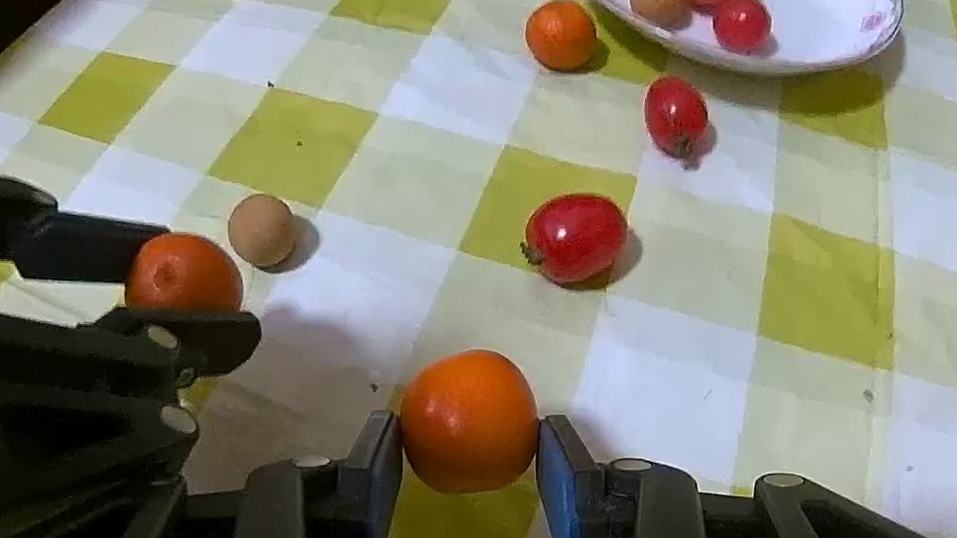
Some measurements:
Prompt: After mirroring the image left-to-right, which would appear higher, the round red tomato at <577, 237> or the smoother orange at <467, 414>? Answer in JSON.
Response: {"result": "the round red tomato"}

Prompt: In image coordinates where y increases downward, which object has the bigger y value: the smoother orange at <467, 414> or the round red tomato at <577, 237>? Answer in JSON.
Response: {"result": "the smoother orange"}

